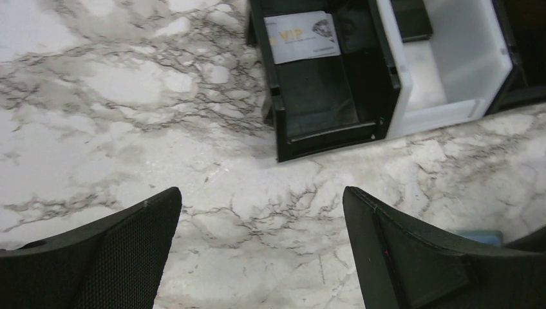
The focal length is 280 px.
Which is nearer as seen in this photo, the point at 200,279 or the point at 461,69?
the point at 200,279

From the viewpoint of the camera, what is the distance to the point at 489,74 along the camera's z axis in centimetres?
28.6

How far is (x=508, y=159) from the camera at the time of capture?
13.72 inches

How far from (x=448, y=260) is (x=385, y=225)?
0.109ft

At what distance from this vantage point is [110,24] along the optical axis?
30.2 centimetres

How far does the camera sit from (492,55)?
277mm

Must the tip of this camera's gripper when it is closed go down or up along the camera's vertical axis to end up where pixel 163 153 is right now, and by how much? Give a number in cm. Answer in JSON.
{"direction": "up", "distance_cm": 2.3}

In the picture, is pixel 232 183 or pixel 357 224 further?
pixel 232 183

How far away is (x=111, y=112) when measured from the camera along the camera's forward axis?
0.955 ft

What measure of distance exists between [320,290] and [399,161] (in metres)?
0.172

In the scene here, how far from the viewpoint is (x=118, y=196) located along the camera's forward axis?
283 mm

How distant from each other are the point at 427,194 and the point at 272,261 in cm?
19.8

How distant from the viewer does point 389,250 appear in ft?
0.304

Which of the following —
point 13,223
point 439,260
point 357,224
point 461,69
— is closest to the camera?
point 439,260

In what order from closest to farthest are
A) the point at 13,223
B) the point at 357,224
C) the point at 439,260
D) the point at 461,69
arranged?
the point at 439,260 → the point at 357,224 → the point at 13,223 → the point at 461,69

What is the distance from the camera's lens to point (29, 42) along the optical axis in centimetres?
28.8

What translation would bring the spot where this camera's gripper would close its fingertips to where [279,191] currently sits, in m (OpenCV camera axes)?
(0.012, 0.018, 0.156)

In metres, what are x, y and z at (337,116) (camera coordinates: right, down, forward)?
(0.072, -0.048, 0.323)

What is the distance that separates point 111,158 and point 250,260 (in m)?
0.180

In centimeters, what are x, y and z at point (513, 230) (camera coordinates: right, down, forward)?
(29.1, 8.8, 33.8)

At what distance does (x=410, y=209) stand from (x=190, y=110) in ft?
0.900

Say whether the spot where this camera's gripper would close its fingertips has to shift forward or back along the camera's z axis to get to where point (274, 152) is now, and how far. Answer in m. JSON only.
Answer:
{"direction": "forward", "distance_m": 0.160}

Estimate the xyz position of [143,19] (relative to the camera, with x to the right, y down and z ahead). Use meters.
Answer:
(-0.147, -0.154, 0.307)

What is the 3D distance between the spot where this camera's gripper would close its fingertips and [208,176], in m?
0.161

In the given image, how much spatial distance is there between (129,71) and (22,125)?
0.382ft

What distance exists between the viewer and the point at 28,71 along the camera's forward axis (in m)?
0.285
